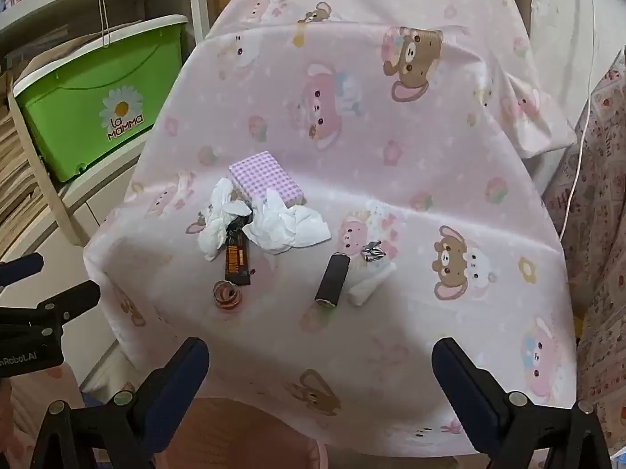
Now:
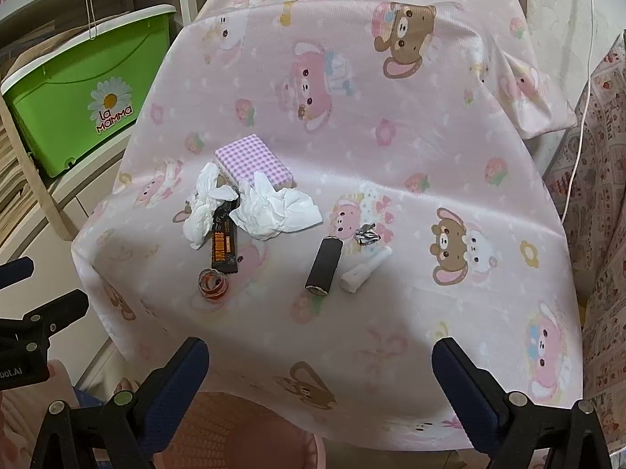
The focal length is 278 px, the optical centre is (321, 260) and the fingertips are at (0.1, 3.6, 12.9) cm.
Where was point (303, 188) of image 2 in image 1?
[312, 205]
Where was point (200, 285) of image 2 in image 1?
[215, 296]
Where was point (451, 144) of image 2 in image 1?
[454, 164]
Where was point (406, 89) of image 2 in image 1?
[413, 112]
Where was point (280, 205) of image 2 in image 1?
[291, 221]
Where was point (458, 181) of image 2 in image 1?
[460, 200]
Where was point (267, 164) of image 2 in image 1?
[279, 181]
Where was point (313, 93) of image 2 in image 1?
[324, 113]
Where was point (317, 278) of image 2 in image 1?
[326, 291]
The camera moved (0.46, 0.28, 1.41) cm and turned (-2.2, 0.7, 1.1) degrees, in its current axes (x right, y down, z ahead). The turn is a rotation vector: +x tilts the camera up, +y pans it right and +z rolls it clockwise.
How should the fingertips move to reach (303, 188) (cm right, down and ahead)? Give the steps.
In image 1: (312, 205)
Lens distortion: small
Corrected for the turn = (312, 205) rotated by (2.2, -0.7, -1.1) degrees = (307, 194)
Shift in y = 194 - 188 = 6 px, too small to triangulate
Estimated depth ≈ 28.8 cm
Right of the camera ≈ -1.9 cm
Down from the camera ≈ -7.7 cm
Offset = (right, down, depth) - fingertips = (-1.9, -7.7, 28.8) - (0.1, 3.6, 12.9) = (-2.0, -11.3, 15.9) cm
Would closing now pinch that exact spot? no
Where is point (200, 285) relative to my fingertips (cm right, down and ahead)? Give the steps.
In image 1: (215, 296)
Lens distortion: too large to triangulate
Estimated depth ≈ 20.7 cm
Right of the camera ≈ -9.7 cm
Down from the camera ≈ 2.0 cm
Offset = (right, down, depth) - fingertips = (-9.7, 2.0, 20.7) - (0.1, 3.6, 12.9) = (-9.8, -1.6, 7.8) cm
Would closing now pinch that exact spot? no
